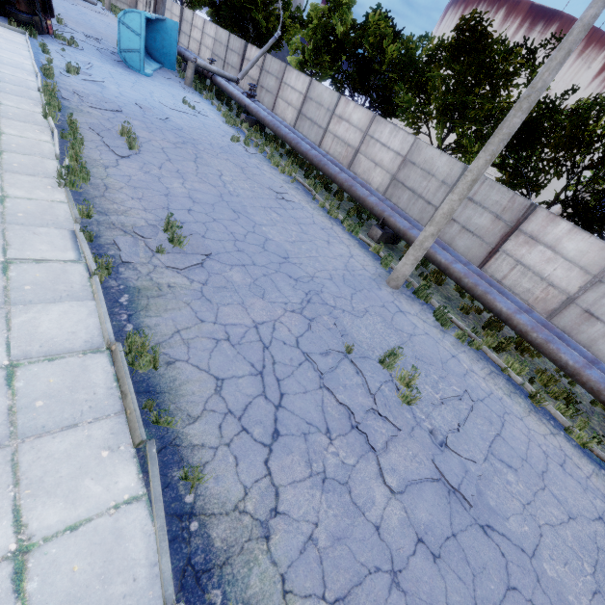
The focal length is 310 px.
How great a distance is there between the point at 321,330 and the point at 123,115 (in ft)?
37.8

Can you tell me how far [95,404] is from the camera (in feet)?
12.2

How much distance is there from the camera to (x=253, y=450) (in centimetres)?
407

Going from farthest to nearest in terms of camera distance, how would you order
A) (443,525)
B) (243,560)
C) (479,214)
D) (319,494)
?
(479,214)
(443,525)
(319,494)
(243,560)

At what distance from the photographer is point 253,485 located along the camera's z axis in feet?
12.3

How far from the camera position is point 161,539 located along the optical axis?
2923 millimetres

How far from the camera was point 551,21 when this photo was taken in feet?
190

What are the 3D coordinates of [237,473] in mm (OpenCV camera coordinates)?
(-793, 2088, 3775)

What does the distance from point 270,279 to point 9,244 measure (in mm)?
4565

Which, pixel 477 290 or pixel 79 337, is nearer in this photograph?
pixel 79 337

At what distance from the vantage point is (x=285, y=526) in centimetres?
356

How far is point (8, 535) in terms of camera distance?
8.70 feet

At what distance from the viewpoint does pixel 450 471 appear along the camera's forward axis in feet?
16.6

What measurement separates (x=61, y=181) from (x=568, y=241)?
47.2 feet

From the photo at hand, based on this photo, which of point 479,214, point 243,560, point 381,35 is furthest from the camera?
point 381,35

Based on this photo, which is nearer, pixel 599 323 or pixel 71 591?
pixel 71 591

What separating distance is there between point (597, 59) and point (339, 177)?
81.0 m

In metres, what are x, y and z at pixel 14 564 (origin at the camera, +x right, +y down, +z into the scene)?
(-2.37, 2.16, 2.55)

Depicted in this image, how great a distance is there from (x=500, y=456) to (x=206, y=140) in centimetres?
1481

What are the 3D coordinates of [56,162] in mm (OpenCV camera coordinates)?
(-5811, -3314, 7271)

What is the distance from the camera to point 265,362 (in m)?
5.28

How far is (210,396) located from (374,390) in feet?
9.70

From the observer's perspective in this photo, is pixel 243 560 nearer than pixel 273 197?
Yes
